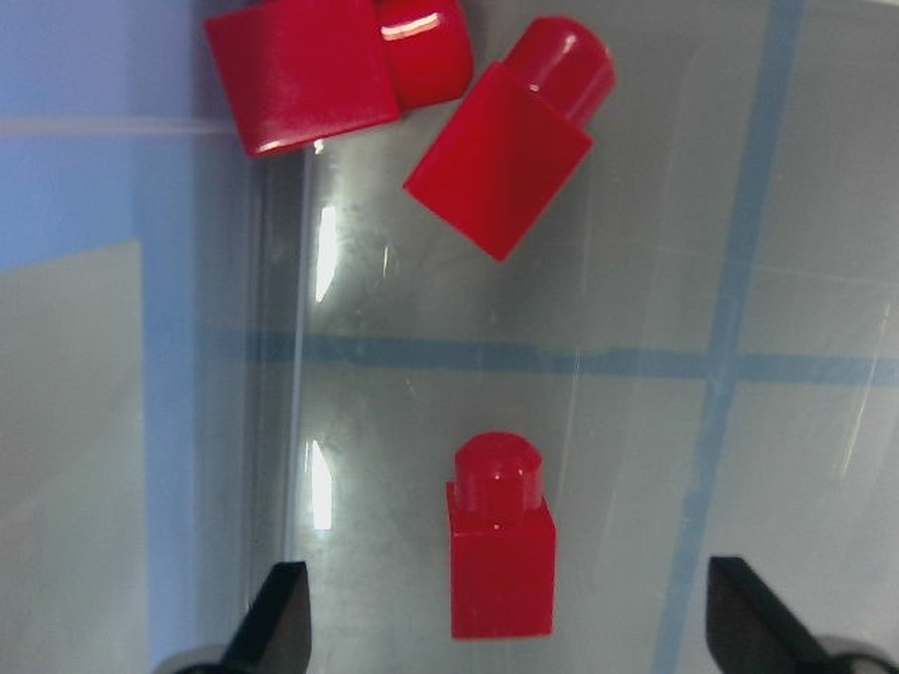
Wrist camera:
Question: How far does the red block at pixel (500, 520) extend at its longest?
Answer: 6.1 cm

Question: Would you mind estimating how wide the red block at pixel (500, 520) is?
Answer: 3.0 cm

